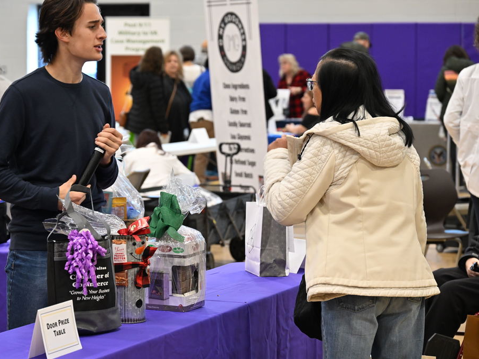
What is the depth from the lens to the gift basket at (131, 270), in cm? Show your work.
Edges: (132, 222), (140, 322)
Actual size across the line of sight ≈ 31.7 cm
Size in the image = √((140 − 132)² + (322 − 222)²) = 100 px
Focal length ≈ 1730 px
Distance from the camera = focal length × actual size ÷ size in the image = 1730 × 31.7 ÷ 100 = 548.4 cm
